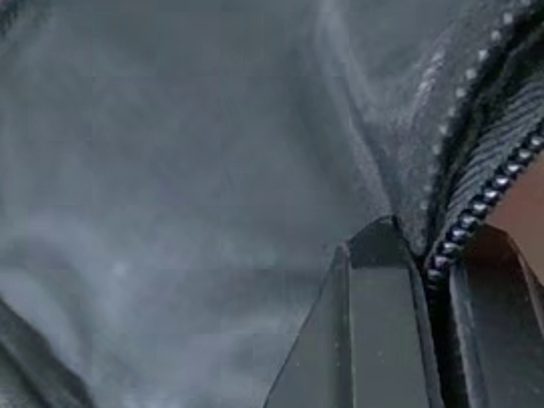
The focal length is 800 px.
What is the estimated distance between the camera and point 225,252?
122mm

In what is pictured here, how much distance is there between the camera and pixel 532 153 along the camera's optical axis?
2.90 inches

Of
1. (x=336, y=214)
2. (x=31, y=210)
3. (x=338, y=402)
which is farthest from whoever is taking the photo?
(x=31, y=210)

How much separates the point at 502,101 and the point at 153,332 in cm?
7.3

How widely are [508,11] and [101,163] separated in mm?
87

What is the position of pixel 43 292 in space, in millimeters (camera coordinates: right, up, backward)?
(-40, -16, -145)

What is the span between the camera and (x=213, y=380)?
0.381 feet

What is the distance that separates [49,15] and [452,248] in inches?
4.45

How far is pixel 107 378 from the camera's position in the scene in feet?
0.421

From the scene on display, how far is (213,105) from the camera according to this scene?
0.131m

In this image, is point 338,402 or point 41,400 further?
point 41,400

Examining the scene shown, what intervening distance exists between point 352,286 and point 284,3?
67 millimetres

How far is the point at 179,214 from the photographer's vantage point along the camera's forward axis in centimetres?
13.0

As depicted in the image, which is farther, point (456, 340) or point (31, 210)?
point (31, 210)

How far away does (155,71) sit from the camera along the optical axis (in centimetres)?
14.0

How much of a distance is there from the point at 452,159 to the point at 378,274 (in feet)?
0.044

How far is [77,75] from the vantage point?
15.2cm

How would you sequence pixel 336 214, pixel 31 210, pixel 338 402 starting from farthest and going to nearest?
pixel 31 210 > pixel 336 214 > pixel 338 402

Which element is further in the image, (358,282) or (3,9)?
(3,9)

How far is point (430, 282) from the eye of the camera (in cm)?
7.6

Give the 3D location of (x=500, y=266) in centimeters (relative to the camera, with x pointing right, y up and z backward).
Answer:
(2.2, -0.6, -7.5)

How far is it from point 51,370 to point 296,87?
63mm

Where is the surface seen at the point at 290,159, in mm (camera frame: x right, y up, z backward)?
(3, 7, -119)
